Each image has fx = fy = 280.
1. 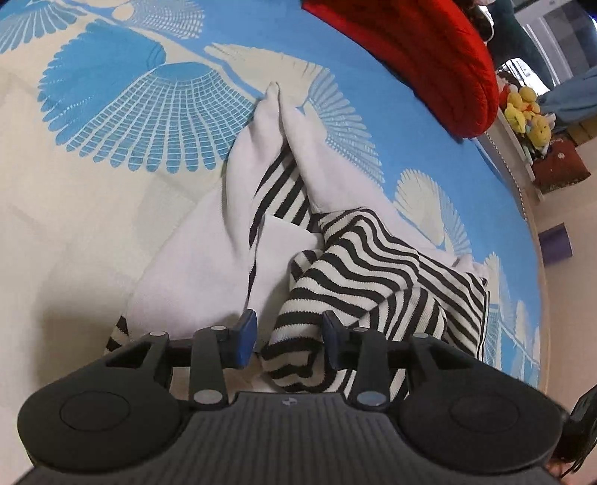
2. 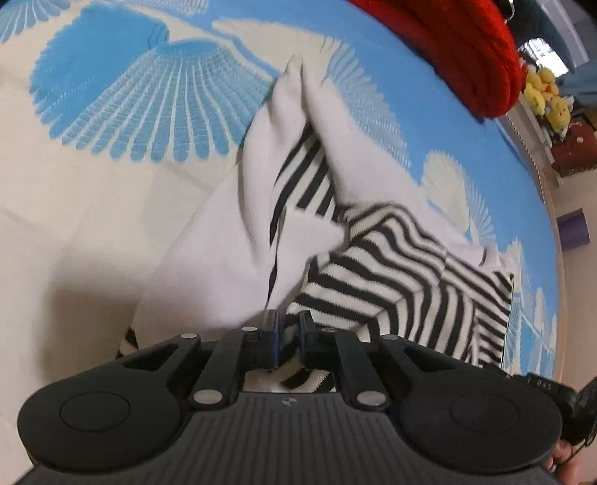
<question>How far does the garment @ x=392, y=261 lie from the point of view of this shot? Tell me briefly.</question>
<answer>18.4 centimeters, roughly.</answer>
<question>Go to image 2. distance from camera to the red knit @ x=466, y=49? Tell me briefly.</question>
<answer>I'd estimate 37.8 centimeters.</answer>
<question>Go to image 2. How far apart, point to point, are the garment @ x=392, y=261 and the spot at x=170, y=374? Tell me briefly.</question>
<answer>Roughly 15.9 centimeters.</answer>
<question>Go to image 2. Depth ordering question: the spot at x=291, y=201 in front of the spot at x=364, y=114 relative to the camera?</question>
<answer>yes</answer>
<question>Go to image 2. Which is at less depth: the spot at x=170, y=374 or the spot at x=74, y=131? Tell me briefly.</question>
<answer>Pretty sure it's the spot at x=170, y=374.</answer>
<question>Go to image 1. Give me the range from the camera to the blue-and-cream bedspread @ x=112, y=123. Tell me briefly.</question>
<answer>Close to 16.6 centimeters.</answer>
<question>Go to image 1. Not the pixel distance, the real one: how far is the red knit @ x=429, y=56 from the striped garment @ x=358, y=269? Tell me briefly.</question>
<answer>Roughly 57.4 centimeters.</answer>
